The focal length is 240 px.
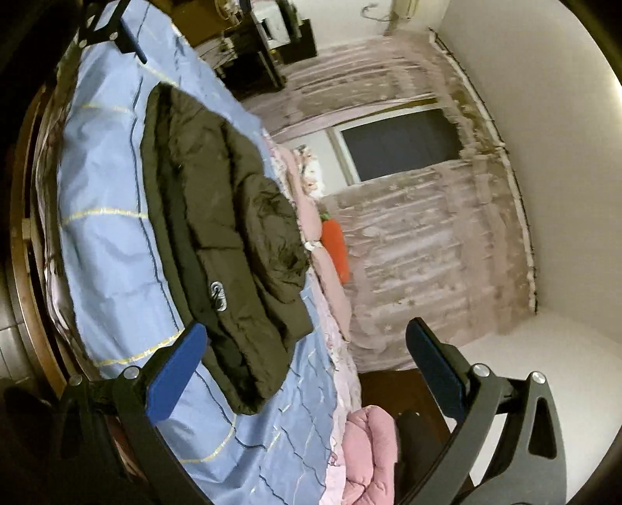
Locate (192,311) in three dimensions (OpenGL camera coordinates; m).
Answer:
(-0.154, -0.078, -0.287)

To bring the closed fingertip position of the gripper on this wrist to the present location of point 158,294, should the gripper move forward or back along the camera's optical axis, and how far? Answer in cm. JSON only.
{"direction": "forward", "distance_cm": 11.6}

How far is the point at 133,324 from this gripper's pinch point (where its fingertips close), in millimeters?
199

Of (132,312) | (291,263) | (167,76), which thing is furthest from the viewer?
(291,263)

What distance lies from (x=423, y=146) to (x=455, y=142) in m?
0.35

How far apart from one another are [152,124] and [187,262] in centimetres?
23.2

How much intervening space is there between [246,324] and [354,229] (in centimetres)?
158.3

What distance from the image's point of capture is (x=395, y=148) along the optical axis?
1846 millimetres

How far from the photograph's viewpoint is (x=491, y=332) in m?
1.73

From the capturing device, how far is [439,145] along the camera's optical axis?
1.75 meters

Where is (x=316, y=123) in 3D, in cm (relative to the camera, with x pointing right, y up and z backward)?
(7.2, 107.7, -177.9)

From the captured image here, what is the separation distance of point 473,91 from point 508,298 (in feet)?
6.60

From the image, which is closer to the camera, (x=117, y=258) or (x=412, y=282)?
(x=117, y=258)

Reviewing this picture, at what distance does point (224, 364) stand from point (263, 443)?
14.9cm

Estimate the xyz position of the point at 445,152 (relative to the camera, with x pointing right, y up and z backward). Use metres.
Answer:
(1.229, 0.901, -1.740)

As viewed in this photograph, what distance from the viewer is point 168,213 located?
0.966 ft

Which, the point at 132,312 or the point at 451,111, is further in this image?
the point at 451,111

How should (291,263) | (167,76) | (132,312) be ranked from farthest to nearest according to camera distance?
(291,263)
(167,76)
(132,312)

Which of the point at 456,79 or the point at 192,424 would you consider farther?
the point at 456,79

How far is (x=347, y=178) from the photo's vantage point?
1.86 m

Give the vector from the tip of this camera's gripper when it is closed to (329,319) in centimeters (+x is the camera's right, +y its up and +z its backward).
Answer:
(12.5, -35.5, -123.8)

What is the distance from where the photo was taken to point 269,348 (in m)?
0.41

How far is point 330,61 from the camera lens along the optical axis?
170.2 centimetres

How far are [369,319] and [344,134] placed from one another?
1.61 metres

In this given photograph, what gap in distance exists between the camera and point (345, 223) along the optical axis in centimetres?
185.4

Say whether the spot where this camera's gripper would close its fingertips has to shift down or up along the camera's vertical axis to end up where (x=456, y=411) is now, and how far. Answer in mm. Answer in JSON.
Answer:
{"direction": "down", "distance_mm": 17}

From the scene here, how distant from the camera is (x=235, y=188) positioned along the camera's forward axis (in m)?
0.50
